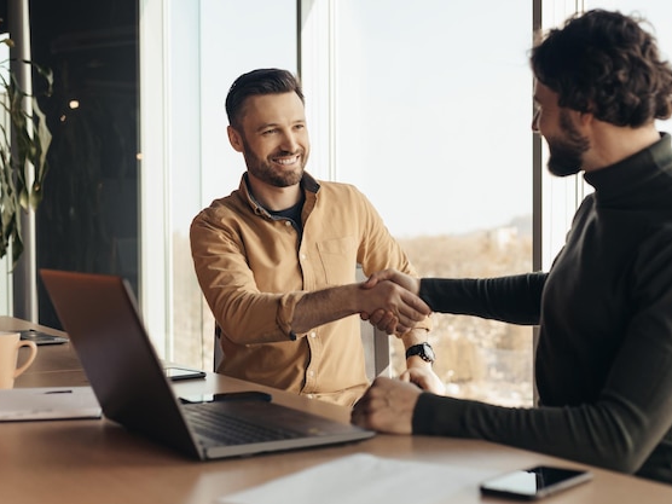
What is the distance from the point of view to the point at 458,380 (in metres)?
3.72

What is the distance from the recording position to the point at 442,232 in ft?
12.2

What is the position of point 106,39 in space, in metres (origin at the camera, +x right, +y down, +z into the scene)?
(-1.30, -1.21, 5.36)

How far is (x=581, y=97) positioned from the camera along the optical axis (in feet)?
5.77

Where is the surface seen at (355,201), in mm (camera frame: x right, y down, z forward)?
(61, -154, 2858)

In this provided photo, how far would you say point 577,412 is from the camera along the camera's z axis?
144 cm

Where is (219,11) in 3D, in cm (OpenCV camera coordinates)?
(-60, -124, 486)

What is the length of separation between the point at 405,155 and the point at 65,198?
250 centimetres

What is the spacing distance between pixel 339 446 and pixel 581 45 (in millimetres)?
898

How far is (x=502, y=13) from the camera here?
3.43m

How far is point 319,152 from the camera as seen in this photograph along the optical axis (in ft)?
15.0

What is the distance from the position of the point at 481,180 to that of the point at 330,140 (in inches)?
47.5

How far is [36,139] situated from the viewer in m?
5.13

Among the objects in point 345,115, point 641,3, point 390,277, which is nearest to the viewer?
point 390,277

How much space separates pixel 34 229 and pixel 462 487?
4.96 meters

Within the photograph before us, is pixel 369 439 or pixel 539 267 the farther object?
pixel 539 267

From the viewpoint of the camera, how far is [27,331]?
297 cm

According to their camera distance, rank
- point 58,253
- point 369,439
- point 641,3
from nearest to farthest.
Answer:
1. point 369,439
2. point 641,3
3. point 58,253

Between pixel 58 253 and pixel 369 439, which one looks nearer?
pixel 369 439

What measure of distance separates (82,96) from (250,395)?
412cm

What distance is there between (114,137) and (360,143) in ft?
5.93

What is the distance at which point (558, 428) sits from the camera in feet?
4.69

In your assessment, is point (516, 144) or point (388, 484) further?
point (516, 144)
